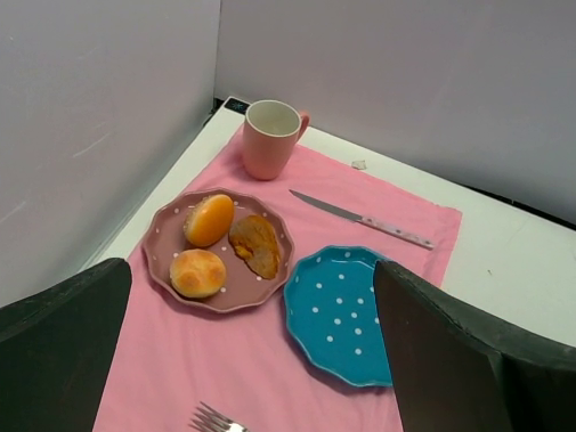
Using depth, how far is the spot at (302, 98) from the spot at (561, 103) in centimetres?
39.9
Using depth, how far is the spot at (383, 402) from the spot at (237, 169) in centimetres?
39.1
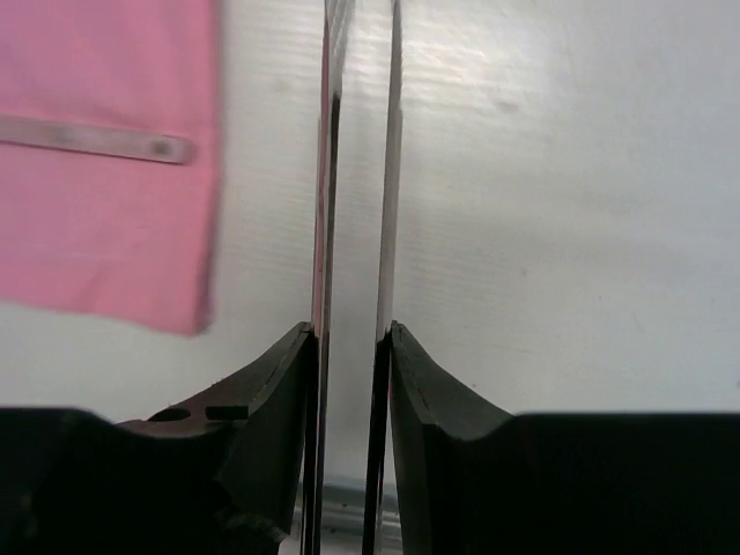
Using depth, how far is the spot at (642, 214) from the spot at (261, 19) in centimetres?
19.7
Using depth, how far is the spot at (635, 241) from the spot at (294, 183) in centimetres?
16.7
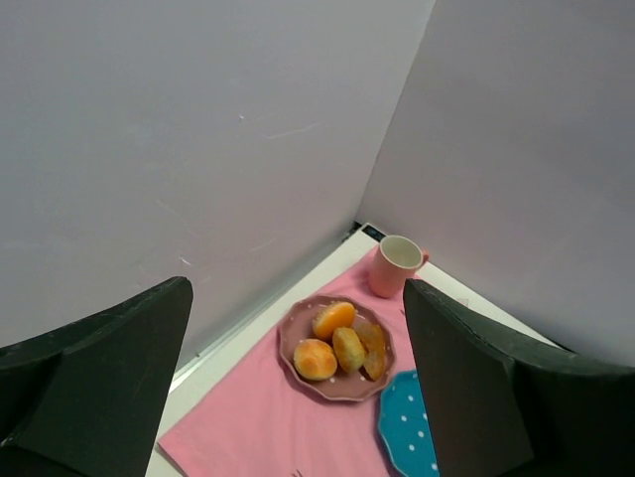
Using depth, how far is the spot at (310, 63) from the spot at (551, 97) in centimetres?
40.4
Using depth, how far is the spot at (601, 449) from the spot at (419, 254) in centimetres?
68.3
